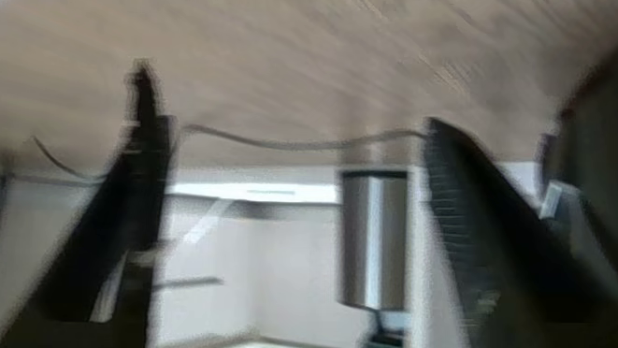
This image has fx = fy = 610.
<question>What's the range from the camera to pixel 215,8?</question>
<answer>417 millimeters</answer>
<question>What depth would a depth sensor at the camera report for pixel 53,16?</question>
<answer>427 millimeters</answer>
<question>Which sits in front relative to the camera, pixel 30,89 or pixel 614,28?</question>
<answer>pixel 614,28</answer>
